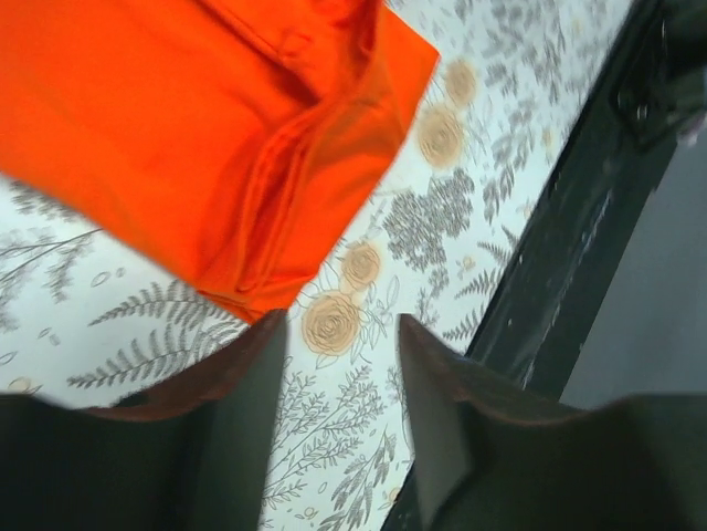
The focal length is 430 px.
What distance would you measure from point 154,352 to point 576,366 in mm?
358

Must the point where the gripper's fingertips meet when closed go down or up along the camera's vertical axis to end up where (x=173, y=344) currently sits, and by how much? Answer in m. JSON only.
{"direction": "down", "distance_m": 0.021}

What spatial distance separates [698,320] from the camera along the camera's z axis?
1.643ft

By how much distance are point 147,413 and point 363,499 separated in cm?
26.9

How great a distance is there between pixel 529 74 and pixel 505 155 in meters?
0.068

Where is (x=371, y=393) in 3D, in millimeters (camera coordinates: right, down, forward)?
(18, 82, 288)

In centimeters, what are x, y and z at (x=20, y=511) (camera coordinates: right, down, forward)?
(-2.6, 2.0, 3.5)

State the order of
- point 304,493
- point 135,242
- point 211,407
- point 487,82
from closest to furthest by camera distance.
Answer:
point 211,407, point 135,242, point 304,493, point 487,82

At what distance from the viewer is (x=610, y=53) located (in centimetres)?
37.7

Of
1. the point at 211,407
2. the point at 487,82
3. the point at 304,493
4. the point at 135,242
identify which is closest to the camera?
the point at 211,407

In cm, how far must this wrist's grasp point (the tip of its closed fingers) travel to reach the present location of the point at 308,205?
10.8

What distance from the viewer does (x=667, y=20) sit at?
390 mm

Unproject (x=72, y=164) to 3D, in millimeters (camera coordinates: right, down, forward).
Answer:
(-119, -46, 187)

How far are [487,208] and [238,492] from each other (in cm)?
28.3

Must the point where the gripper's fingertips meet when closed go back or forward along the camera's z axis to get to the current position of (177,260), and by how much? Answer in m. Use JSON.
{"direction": "forward", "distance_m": 0.063}

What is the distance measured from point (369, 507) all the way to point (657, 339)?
37.1cm

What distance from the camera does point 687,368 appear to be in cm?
50.0

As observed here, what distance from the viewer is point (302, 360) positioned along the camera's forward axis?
262mm

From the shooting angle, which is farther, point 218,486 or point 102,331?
point 102,331

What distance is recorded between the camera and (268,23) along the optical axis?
0.216 meters

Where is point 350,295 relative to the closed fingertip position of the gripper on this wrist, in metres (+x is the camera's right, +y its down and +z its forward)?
(0.005, -0.001, 0.125)

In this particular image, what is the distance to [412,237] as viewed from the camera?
293 mm

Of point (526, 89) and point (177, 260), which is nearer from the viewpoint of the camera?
point (177, 260)

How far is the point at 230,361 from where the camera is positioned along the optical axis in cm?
9.8

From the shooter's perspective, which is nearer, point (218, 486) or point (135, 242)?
point (218, 486)

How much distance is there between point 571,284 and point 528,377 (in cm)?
9.1

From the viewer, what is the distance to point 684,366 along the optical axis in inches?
19.50
